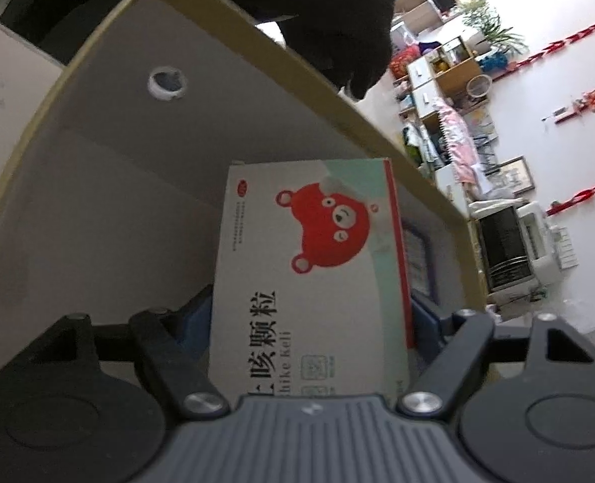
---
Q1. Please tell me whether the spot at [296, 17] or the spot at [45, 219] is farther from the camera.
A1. As for the spot at [296, 17] and the spot at [45, 219], the farther away is the spot at [296, 17].

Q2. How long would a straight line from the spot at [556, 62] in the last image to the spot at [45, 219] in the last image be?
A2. Straight-line distance, the spot at [556, 62] in the last image to the spot at [45, 219] in the last image: 323.1 centimetres.

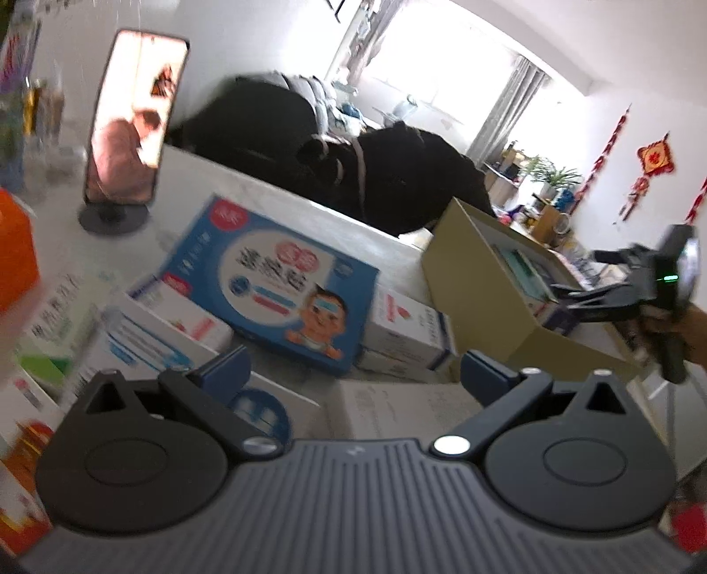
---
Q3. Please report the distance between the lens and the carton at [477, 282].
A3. Along the camera's viewing axis, the carton at [477, 282] is 34.4 centimetres out.

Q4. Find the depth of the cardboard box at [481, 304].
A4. Measured from the camera, the cardboard box at [481, 304] is 32.5 centimetres away.

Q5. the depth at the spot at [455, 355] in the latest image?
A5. The scene depth at the spot at [455, 355] in the latest image is 27.7 centimetres.

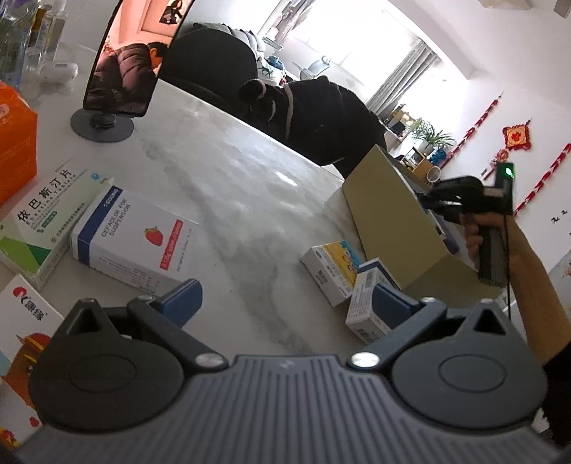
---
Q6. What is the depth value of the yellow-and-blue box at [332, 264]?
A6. Relative to the camera, the yellow-and-blue box at [332, 264] sits at a depth of 28.2 centimetres.

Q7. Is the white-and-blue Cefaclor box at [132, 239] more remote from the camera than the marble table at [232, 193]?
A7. No

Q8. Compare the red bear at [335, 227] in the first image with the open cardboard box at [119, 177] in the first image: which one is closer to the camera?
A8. Between the red bear at [335, 227] in the first image and the open cardboard box at [119, 177] in the first image, the one that comes first in depth is the red bear.

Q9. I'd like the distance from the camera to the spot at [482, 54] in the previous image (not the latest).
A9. The spot at [482, 54] in the previous image (not the latest) sits 354.4 centimetres from the camera.

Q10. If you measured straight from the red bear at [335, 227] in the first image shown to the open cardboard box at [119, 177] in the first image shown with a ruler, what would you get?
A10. The segment joining the red bear at [335, 227] in the first image shown and the open cardboard box at [119, 177] in the first image shown has a length of 12.5 centimetres.

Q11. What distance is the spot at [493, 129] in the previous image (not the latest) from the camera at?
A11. The photo places the spot at [493, 129] in the previous image (not the latest) at a depth of 410.8 centimetres.

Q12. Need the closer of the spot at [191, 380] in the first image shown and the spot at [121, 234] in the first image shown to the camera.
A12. In the comparison between the spot at [191, 380] in the first image shown and the spot at [121, 234] in the first image shown, the closer to the camera is the spot at [191, 380] in the first image shown.

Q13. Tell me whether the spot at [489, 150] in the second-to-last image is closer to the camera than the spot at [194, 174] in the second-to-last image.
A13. No

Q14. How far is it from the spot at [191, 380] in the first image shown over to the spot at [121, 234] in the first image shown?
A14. The vector from the spot at [191, 380] in the first image shown to the spot at [121, 234] in the first image shown has a length of 13.3 centimetres.

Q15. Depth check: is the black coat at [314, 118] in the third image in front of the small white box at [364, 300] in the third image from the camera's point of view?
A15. No

